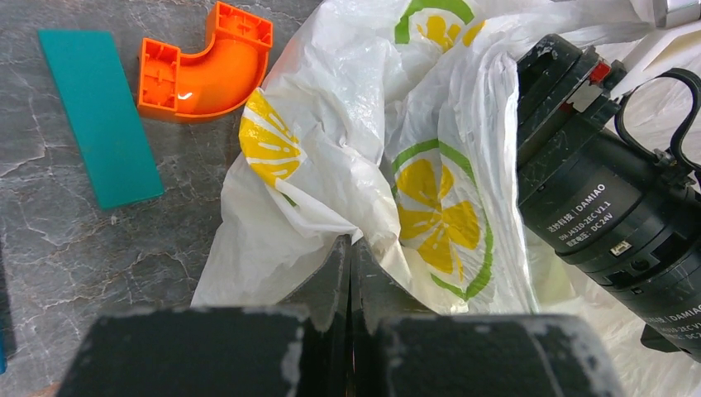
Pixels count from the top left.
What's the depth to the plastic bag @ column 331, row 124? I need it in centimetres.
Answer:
It's 15.7 centimetres away.
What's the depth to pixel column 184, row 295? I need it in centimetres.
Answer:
It's 17.6 centimetres away.
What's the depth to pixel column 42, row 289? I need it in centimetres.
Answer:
It's 14.3 centimetres away.
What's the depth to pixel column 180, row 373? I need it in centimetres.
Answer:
It's 3.0 centimetres away.
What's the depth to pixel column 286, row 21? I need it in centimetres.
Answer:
It's 23.1 centimetres away.
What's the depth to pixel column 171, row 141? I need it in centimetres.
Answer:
It's 17.9 centimetres away.
